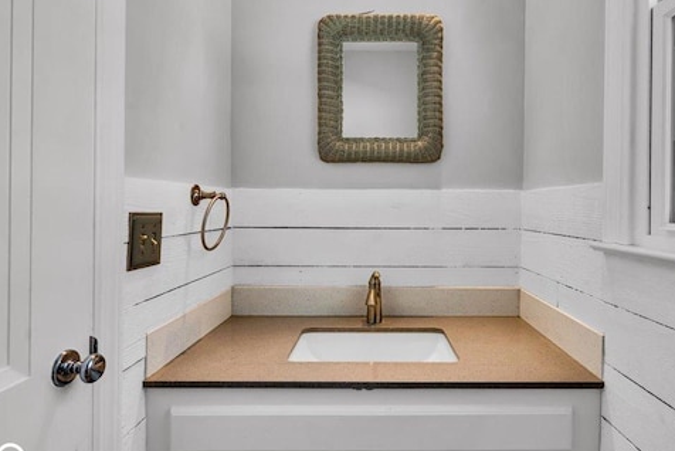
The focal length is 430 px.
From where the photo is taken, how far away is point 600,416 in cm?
97

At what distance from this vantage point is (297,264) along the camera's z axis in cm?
158

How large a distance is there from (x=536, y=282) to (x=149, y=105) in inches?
47.9

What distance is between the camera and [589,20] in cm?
103

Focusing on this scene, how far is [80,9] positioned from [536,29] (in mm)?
1271

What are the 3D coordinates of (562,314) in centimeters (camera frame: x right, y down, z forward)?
(62, 25, 116)

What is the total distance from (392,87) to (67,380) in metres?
1.22

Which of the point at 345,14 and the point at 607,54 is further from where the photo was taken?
the point at 345,14

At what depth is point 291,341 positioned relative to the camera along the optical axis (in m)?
1.31

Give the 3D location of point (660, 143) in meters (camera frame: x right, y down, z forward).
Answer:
(0.66, -0.17, 0.83)

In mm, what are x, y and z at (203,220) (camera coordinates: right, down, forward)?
(-369, -16, 1259)

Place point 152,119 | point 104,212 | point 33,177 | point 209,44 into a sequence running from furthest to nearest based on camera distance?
point 209,44 → point 152,119 → point 104,212 → point 33,177

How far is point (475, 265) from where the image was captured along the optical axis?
1529mm

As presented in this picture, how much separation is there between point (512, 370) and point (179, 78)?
1129 mm

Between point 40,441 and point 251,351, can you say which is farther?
point 251,351

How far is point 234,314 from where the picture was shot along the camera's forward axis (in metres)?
1.59

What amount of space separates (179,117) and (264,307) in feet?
2.35

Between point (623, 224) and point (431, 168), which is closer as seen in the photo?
point (623, 224)

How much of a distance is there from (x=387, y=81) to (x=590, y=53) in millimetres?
668

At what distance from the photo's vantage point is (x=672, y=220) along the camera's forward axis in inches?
31.6

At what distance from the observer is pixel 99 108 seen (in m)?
0.85

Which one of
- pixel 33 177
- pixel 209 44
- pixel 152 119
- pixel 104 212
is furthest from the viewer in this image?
pixel 209 44

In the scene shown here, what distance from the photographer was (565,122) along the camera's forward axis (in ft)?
3.82
